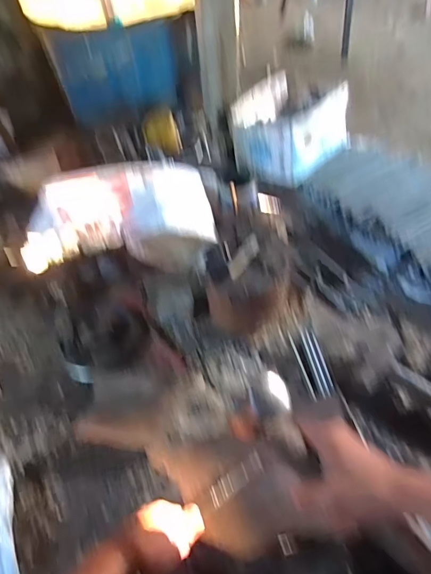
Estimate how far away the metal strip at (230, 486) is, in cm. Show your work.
Opposite edges: (199, 509), (261, 458)
True size ~ 11.0 cm
Size in the image = sqrt((261 - 199)**2 + (509 - 458)**2) = 80 px
Focal length ~ 390 px
Distance from the camera = focal length * true size / size in the image = 390 * 11.0 / 80 = 53.6 cm
